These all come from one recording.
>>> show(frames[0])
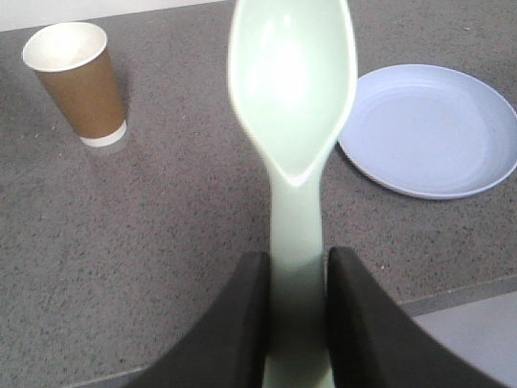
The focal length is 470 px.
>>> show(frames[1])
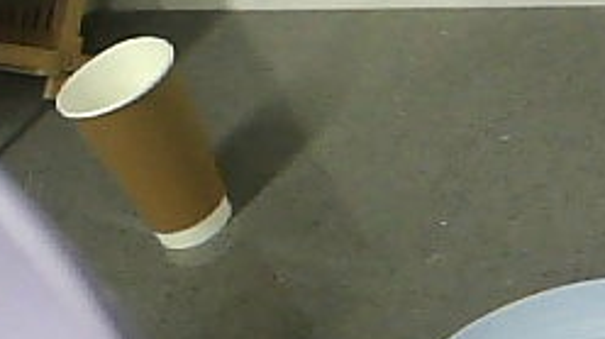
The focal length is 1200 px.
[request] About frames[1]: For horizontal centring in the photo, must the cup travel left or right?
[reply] right
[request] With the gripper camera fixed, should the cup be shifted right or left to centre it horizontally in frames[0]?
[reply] right
